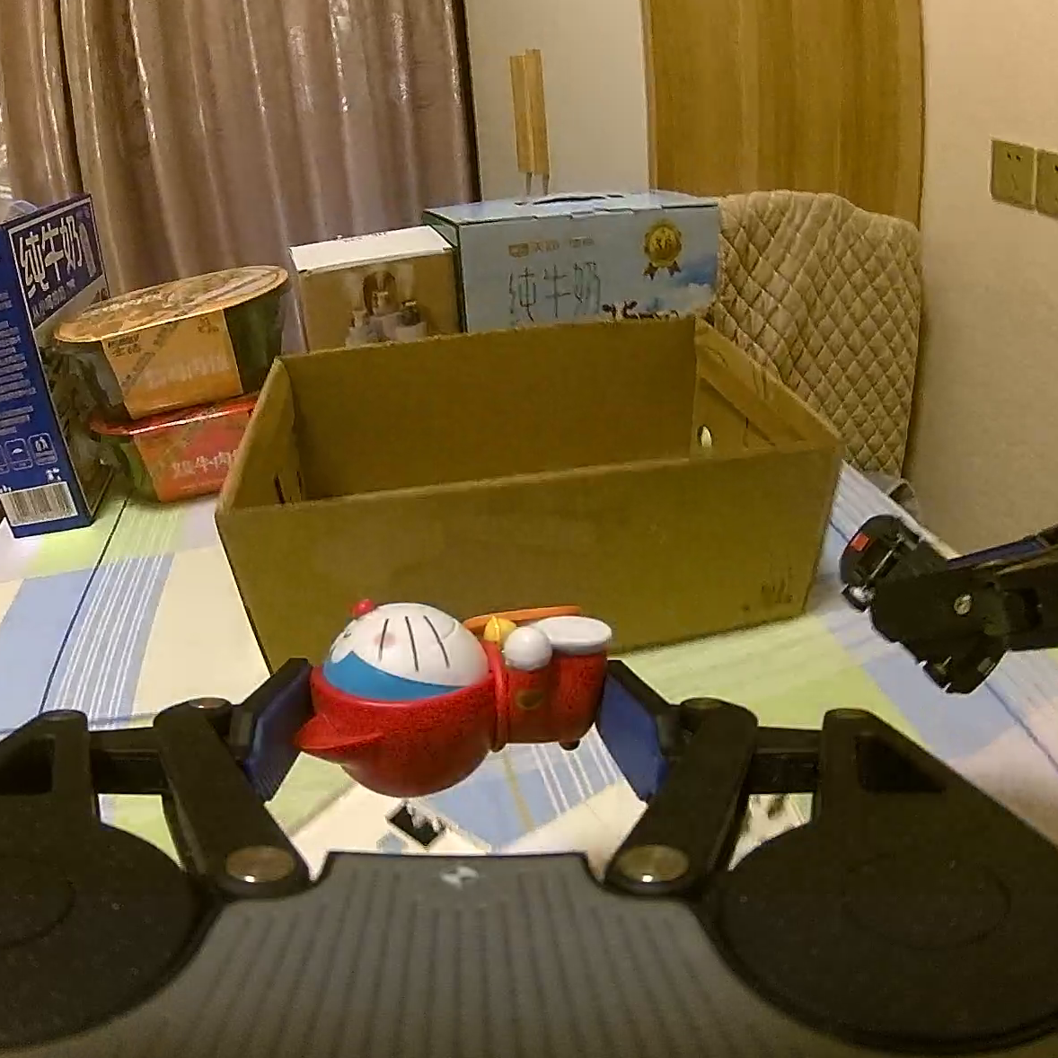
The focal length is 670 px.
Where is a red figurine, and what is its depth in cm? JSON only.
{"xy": [416, 695], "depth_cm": 12.8}
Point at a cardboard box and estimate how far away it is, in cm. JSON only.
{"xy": [555, 258], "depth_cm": 55.9}
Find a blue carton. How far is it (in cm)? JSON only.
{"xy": [2, 286], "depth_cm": 42.0}
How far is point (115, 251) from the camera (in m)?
1.232
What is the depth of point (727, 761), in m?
0.080
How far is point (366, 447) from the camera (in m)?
0.532
